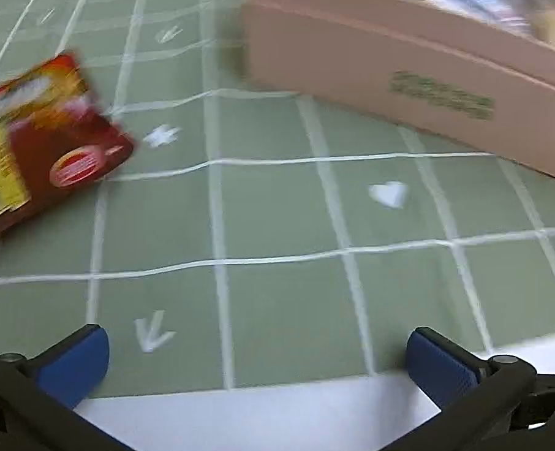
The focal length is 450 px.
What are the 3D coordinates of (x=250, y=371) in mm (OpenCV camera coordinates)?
(-9, 48, 146)

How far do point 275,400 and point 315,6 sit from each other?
0.163 meters

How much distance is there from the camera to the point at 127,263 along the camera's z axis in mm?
169

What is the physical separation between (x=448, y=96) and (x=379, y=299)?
0.103m

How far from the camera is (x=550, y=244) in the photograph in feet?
0.598

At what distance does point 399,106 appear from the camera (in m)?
0.214

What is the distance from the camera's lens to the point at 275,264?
0.560ft

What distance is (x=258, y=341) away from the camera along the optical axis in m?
0.153

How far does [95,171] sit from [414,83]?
5.82 inches

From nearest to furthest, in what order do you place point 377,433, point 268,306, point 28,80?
point 377,433
point 268,306
point 28,80

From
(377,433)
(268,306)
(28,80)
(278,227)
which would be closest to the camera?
(377,433)

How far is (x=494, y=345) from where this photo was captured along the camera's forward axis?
15.4 centimetres

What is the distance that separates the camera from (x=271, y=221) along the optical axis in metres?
0.183

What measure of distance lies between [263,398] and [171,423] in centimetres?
3.1

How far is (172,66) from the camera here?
9.70 inches

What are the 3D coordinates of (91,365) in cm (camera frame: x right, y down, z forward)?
(-5.3, 4.0, 11.9)

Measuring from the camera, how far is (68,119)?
19.4 cm

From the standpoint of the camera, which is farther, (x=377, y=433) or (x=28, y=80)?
(x=28, y=80)

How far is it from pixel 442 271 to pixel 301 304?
5.8 centimetres

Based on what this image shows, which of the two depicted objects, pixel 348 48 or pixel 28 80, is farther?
pixel 28 80

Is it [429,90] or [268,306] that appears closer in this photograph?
[268,306]

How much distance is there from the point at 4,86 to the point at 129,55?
0.259ft

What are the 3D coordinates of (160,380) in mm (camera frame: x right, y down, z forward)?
(-38, 51, 142)
